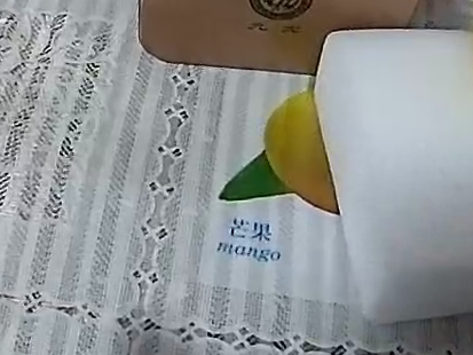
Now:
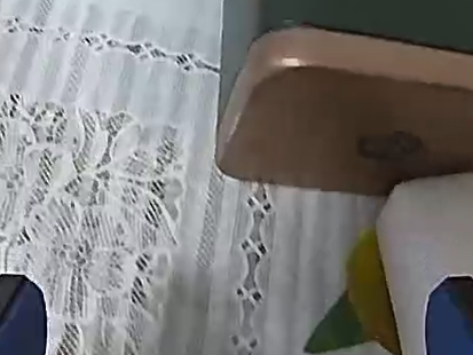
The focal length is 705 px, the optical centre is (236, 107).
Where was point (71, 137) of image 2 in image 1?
[19, 34]
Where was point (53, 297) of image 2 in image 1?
out of view
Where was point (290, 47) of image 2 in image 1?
out of view
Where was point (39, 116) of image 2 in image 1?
out of view
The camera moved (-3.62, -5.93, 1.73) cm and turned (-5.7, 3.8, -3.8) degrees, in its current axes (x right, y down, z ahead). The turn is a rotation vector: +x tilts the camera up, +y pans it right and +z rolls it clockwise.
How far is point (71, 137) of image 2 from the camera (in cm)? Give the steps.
Match in image 1: (19, 34)
Lens distortion: too large to triangulate
Depth ≈ 19.5 cm
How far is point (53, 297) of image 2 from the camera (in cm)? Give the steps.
Match in image 1: out of view, so can't triangulate
Depth ≈ 17.1 cm
